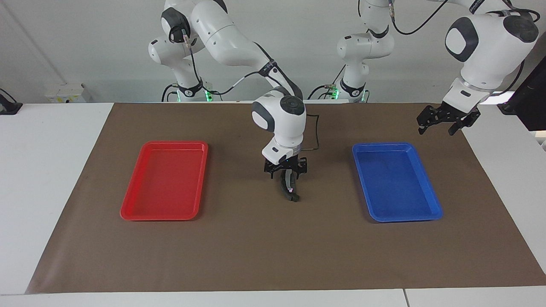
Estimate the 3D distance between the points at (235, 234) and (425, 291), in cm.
60.9
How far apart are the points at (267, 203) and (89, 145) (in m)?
0.779
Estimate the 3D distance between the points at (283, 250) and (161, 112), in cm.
82.1
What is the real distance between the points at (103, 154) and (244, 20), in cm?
106.7
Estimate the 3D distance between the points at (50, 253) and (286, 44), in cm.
154.7
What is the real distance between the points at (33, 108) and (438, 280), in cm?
175.8
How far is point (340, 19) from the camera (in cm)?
156.8
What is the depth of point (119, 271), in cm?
80.7
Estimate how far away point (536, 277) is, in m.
0.831
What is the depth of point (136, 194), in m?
0.951
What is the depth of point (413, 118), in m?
1.209
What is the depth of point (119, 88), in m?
1.911
